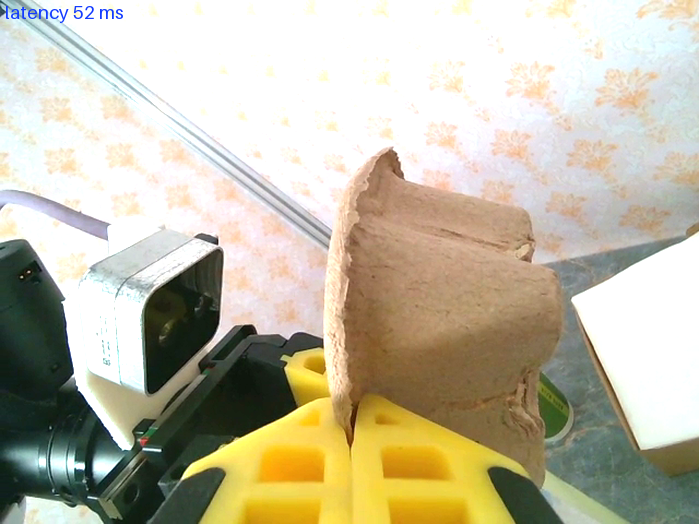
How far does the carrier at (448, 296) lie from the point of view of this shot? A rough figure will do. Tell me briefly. 0.10 m or so.
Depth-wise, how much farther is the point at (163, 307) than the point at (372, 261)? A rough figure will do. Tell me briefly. Around 0.04 m deeper.
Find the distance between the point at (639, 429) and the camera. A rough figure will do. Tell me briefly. Around 0.39 m.
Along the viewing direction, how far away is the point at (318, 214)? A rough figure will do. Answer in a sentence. It's about 0.93 m away.
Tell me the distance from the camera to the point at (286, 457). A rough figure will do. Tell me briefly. Maybe 0.07 m.
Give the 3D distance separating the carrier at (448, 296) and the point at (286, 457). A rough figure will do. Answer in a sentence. I'd say 0.05 m.
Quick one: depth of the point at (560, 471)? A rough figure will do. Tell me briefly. 0.48 m or so.
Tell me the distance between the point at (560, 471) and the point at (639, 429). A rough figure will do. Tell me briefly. Close to 0.12 m.
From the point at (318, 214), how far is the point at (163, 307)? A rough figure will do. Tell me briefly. approx 0.80 m
